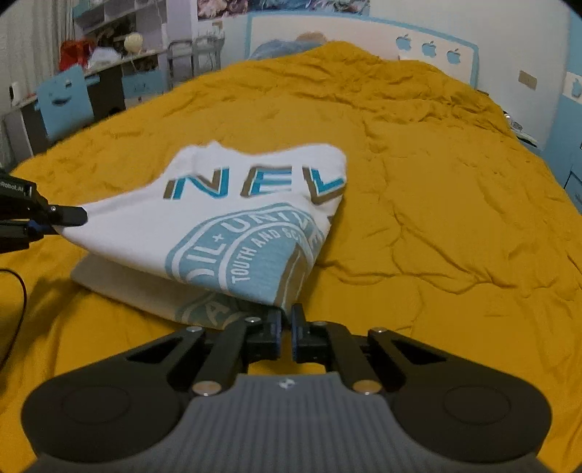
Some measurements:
depth from camera for point (236,92)
Give it in millimeters. Return JSON. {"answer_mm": 861}
Point (415,30) or point (111,122): which one is nearer the camera? Return JSON. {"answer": "point (111,122)"}
From where this photo was taken, how far away is point (444,63)? Give it in millimeters. Return JSON. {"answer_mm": 1207}
